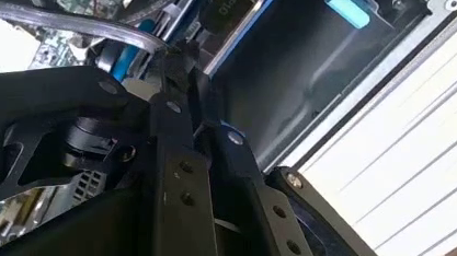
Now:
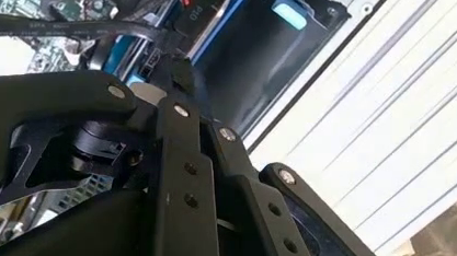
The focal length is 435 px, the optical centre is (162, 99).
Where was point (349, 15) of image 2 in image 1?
[428, 12]
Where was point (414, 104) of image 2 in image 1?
out of view
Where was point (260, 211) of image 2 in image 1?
on the gripper
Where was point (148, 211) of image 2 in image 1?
on the gripper
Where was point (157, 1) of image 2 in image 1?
out of view
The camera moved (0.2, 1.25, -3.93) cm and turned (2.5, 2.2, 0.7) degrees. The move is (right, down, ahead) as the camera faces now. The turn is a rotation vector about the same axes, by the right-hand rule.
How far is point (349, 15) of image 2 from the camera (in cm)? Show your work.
In image 1: (428, 12)
Lens distortion: small
Corrected for the turn = (428, 12) rotated by (-2.5, -2.2, -0.7) degrees = (403, 30)
Parallax in x = 403 - 349 = 54 px
Pixels from centre = 403 - 162 = 241 px
Depth = (focal length * move right - pixels from centre * move ahead) / parallax = (435 * 0.2 - 241 * (-3.93)) / 54 = (87 - (-947.13)) / 54 = 1034.13 / 54 = 19.2 cm
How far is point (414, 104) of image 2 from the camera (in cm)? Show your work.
In image 1: out of view, so can't triangulate
Estimated depth ≈ 38.2 cm
